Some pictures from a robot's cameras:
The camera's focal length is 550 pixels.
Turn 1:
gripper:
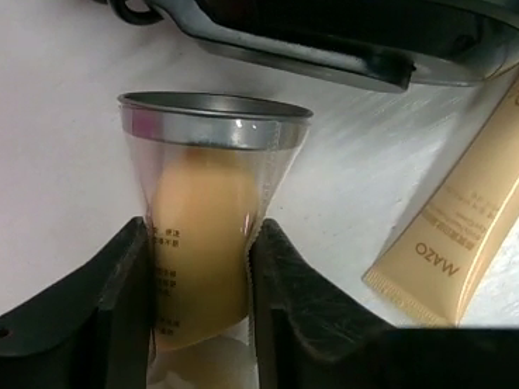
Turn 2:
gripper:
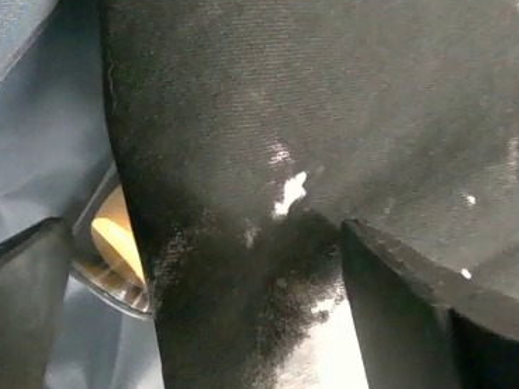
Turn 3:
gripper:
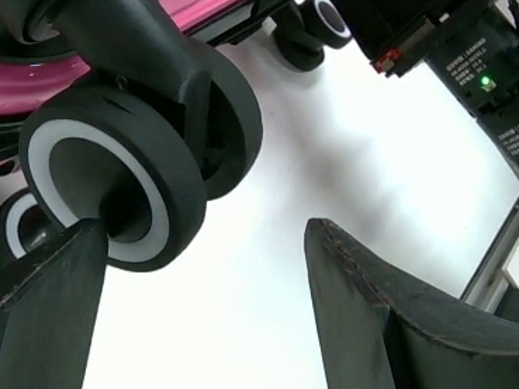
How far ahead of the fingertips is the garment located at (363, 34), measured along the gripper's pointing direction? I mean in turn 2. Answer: around 1.6 inches
